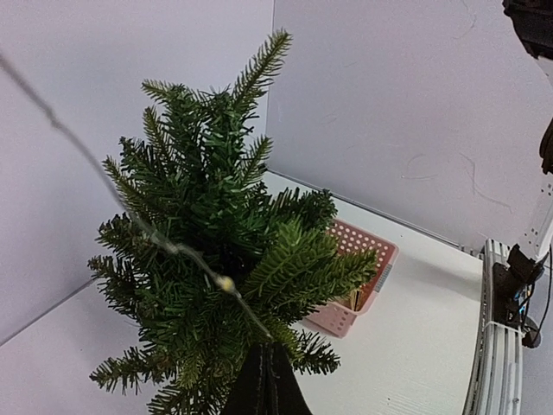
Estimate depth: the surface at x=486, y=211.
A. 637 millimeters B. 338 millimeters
A
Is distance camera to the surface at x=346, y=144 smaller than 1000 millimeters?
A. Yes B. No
A
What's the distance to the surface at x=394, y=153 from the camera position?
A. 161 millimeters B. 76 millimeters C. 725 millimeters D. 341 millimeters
C
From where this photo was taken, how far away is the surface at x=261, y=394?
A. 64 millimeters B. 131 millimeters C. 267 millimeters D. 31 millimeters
A
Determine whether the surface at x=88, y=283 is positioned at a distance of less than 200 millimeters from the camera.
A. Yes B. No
B
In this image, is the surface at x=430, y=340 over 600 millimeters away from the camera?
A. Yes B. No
B
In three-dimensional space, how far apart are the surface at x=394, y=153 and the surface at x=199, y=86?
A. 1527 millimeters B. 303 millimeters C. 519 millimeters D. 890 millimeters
C
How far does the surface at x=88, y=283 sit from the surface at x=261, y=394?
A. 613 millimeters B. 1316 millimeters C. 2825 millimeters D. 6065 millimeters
A
